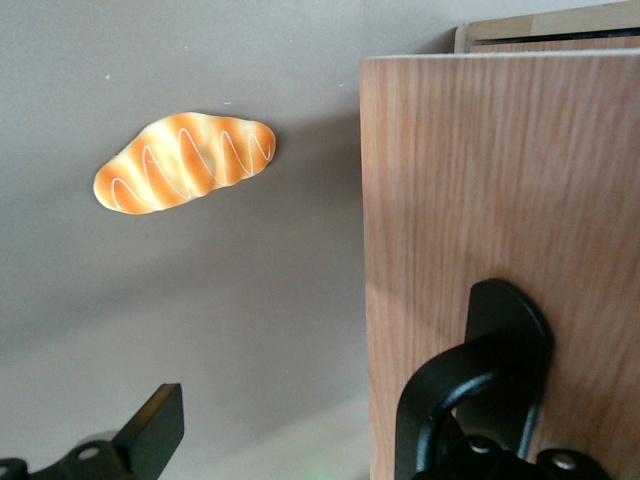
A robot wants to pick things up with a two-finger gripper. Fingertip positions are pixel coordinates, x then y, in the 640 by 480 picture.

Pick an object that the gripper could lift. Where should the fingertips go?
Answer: [[163, 100], [206, 202]]

